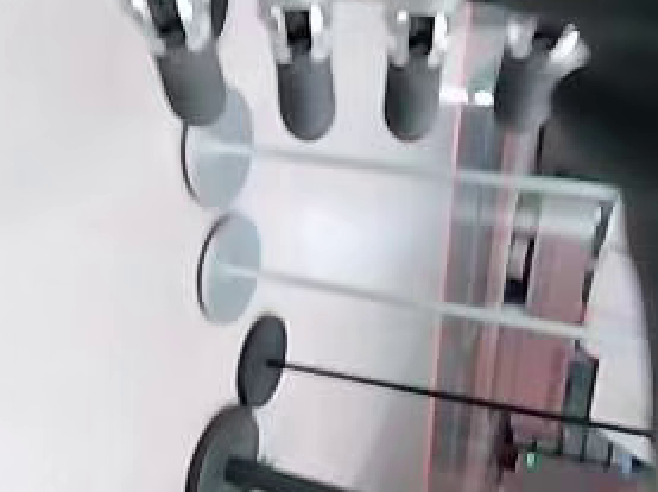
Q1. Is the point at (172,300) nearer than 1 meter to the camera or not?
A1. nope

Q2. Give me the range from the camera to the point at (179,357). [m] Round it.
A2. 1.32 meters

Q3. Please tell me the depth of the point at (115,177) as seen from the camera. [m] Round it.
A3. 1.10 meters

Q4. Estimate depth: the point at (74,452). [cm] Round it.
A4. 108 centimeters

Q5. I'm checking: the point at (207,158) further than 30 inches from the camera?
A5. yep

